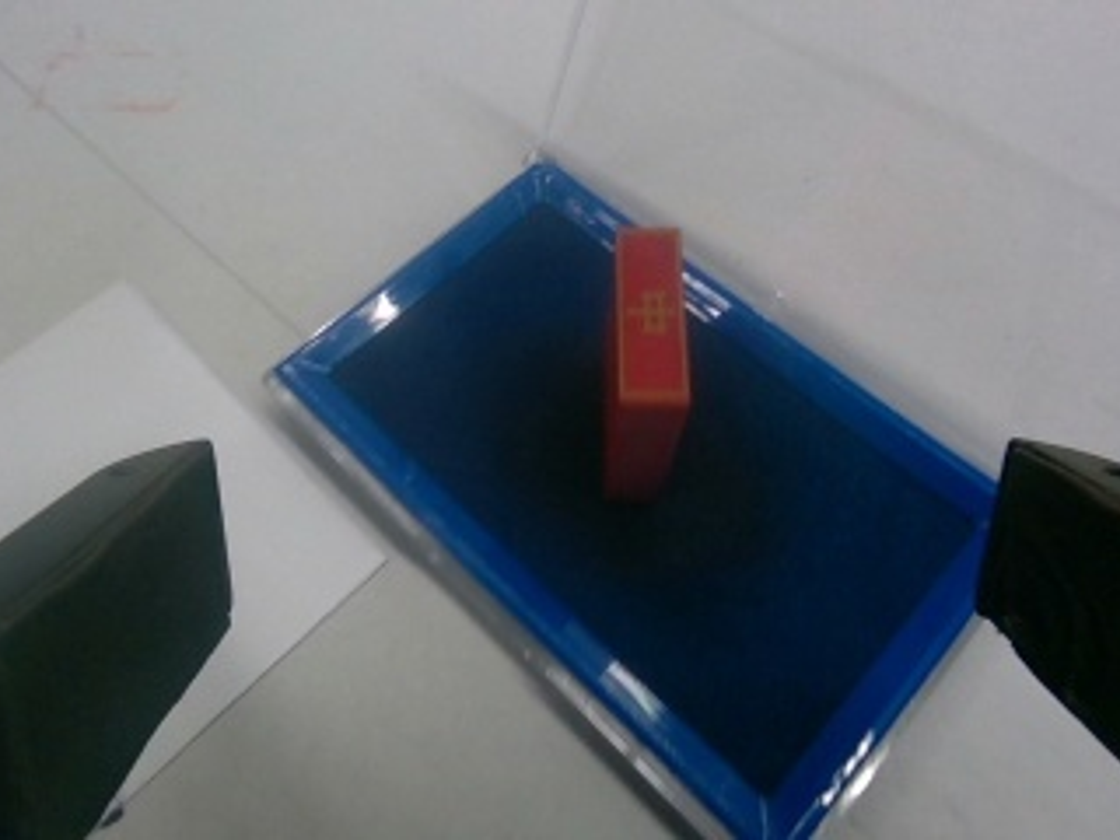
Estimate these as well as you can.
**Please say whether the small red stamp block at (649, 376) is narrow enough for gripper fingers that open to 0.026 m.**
yes

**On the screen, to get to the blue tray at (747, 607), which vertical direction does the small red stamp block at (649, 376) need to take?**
down

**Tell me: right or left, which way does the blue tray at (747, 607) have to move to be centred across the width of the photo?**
left

